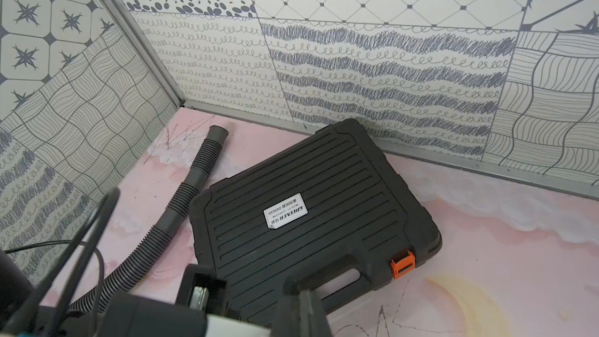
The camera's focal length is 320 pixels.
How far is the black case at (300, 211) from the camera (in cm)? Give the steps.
Real size ≈ 26.8 cm
Opposite edges: (272, 156), (347, 302)
Apparent size = √((347 - 272)² + (302 - 156)²) = 164 px
Depth = focal length × real size / apparent size = 320 × 26.8 / 164 = 52.3 cm
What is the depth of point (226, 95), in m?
0.852
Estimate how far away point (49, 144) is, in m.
0.693
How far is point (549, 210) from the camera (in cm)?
51.8
